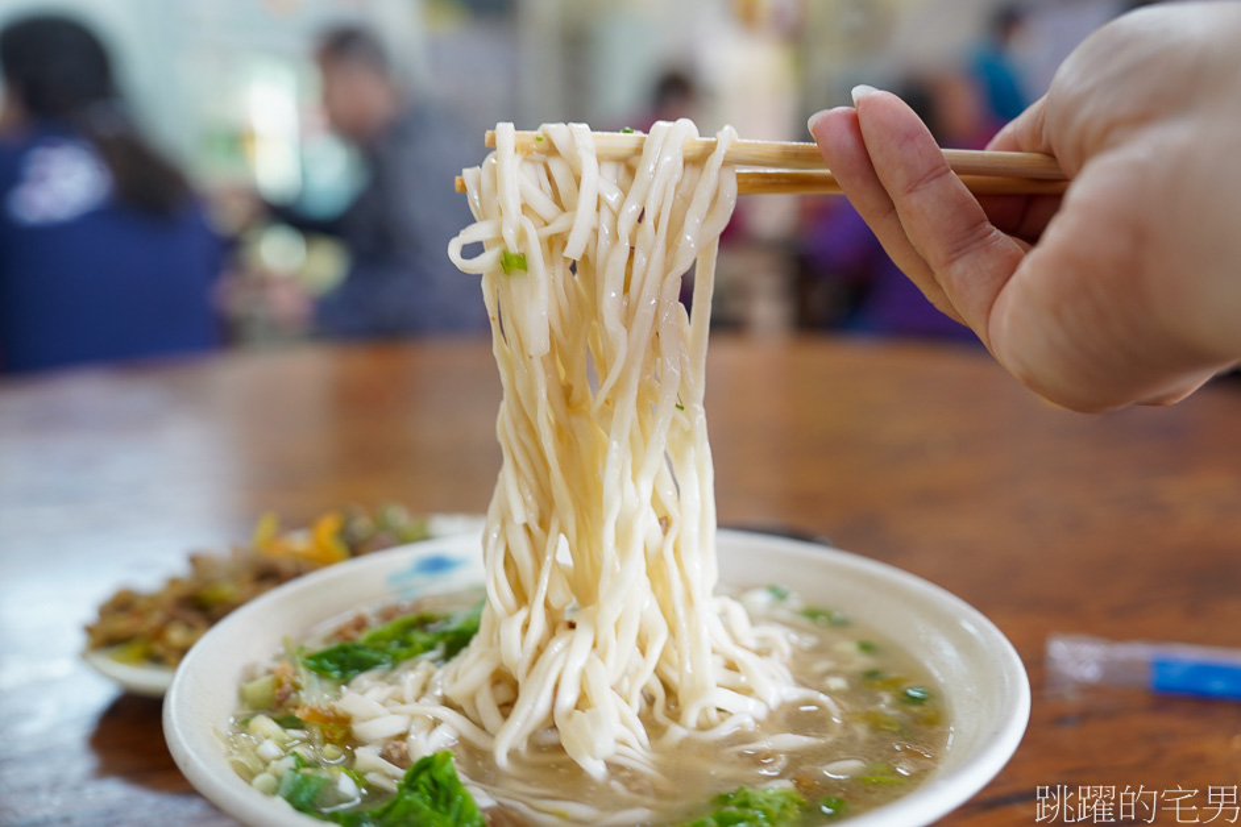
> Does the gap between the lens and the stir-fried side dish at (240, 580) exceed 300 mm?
yes
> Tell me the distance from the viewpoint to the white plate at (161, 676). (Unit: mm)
376 mm
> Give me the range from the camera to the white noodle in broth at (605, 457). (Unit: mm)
357 mm
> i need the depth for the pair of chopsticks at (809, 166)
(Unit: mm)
345 mm
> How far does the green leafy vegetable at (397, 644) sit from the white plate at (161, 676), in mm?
64 mm
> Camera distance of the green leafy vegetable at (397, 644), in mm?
383 mm
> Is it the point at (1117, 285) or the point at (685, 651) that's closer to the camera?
the point at (1117, 285)
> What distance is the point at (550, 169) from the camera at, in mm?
341 mm
